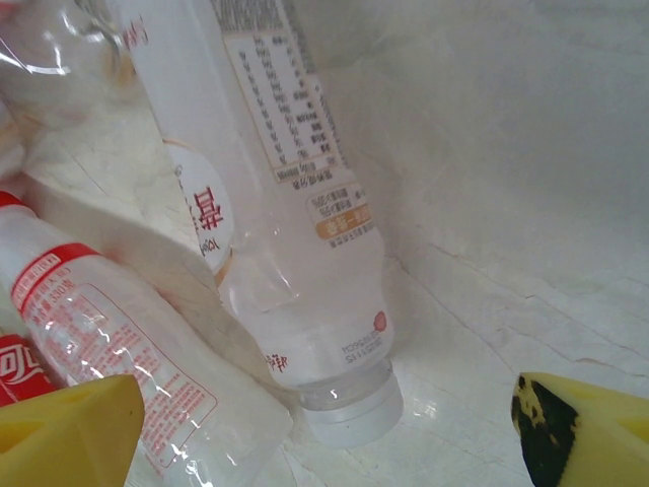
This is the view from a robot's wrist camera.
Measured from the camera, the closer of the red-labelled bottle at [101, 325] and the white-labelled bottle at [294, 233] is the white-labelled bottle.
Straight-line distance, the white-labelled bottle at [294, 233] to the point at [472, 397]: 123 millimetres.
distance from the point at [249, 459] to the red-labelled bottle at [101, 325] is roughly 84 millimetres
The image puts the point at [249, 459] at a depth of 158 millimetres.
